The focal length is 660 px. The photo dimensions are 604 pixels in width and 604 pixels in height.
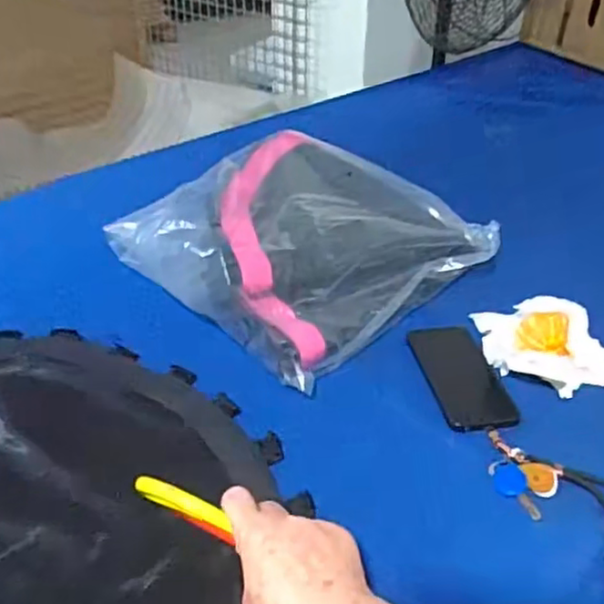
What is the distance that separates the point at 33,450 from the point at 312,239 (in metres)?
0.398

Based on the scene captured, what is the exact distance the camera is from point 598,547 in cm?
56.8

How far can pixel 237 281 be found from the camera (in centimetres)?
76.0

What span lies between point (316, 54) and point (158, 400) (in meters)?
1.728

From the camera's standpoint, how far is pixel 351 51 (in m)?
2.086

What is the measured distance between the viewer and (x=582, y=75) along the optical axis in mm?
1854

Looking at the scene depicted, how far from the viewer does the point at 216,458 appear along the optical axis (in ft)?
2.093

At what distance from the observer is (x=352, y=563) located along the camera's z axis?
1.462 ft

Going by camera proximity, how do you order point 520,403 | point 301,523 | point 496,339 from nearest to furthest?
point 301,523 → point 520,403 → point 496,339

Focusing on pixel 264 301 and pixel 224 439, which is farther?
pixel 264 301

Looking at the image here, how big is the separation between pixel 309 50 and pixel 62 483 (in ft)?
6.081

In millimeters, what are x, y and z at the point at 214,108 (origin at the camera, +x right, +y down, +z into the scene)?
(-296, -654, 2245)

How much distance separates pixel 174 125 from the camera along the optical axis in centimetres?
222.1

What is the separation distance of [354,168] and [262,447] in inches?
19.30

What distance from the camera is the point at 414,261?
0.848 metres

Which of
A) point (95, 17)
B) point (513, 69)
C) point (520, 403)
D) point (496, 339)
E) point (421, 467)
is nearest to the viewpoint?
point (421, 467)

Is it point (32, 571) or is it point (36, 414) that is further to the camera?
point (36, 414)

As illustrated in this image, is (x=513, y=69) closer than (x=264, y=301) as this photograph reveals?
No

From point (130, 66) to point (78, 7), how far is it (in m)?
0.282

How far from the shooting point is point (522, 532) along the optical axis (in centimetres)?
57.5

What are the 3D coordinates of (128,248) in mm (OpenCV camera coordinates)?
(-236, -73, 905)

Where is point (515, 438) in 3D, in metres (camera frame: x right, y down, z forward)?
(0.219, 0.140, 0.672)

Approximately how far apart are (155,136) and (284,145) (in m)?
1.289
